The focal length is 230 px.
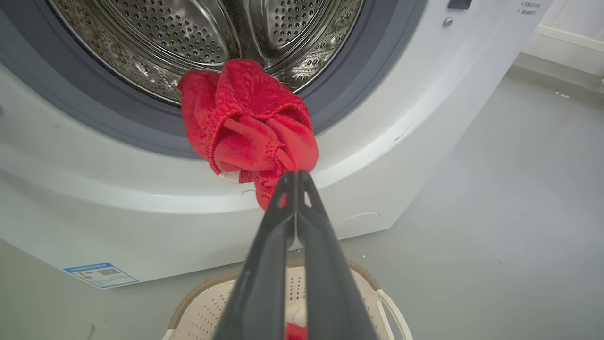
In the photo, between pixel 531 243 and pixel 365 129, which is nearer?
pixel 365 129

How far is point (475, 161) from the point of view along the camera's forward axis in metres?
0.753

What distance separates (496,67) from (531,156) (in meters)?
0.811

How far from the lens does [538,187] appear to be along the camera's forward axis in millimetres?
680

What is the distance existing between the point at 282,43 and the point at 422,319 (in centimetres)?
55.0

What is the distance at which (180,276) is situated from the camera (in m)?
0.475

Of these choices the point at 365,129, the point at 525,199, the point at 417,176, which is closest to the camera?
the point at 365,129

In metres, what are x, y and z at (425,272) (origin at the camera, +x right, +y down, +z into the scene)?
(0.276, 0.237, 0.504)

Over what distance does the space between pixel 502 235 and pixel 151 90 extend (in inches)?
31.50

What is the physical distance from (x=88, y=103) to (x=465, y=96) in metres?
0.381

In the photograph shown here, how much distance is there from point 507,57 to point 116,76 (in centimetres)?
43.2

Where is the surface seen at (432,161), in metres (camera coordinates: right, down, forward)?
(0.202, -0.005, 0.351)

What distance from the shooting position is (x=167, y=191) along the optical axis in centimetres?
29.2

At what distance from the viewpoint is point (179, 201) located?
301 mm

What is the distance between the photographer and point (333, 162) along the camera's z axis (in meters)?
0.326

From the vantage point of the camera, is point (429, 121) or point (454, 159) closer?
point (429, 121)

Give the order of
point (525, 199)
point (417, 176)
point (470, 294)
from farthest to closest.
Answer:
point (525, 199) → point (470, 294) → point (417, 176)

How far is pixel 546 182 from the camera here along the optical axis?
69.6 cm

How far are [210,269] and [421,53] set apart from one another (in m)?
0.521

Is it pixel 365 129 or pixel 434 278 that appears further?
pixel 434 278

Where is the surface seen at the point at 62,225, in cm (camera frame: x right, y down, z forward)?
(-28.4, 7.1, 26.4)

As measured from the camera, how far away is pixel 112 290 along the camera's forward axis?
448 mm

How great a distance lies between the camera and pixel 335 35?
274 mm
